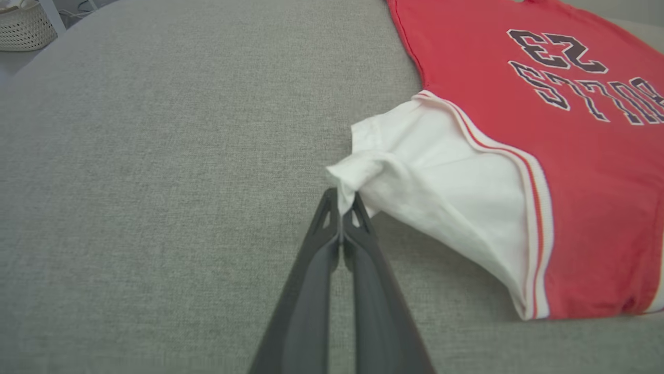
Q: Please tell me the depth of the point at (99,298) as seen from the camera.
A: About 12.4 centimeters.
Q: The point at (229,325) and the point at (134,59): which one is nearer to the camera?
A: It looks like the point at (229,325) is nearer.
Q: distance from camera to the point at (410,50)?
A: About 23.2 centimeters.
Q: does the camera sit more than 11 centimeters from the point at (231,237)
(yes/no)
A: Yes
Q: I need the actual distance from the point at (229,325) to the point at (134,59), not the on-screen one.
A: Straight line: 24.7 centimeters.
Q: Is the gap between the camera and the point at (314,21) smaller than 70 centimeters? (yes/no)
A: Yes
Q: Compute the norm of the vector from the point at (410,50) to the point at (231,237).
A: About 22.0 centimeters apart.
Q: How far away from the viewer does the point at (581,254) sit?
A: Roughly 12.8 centimeters.
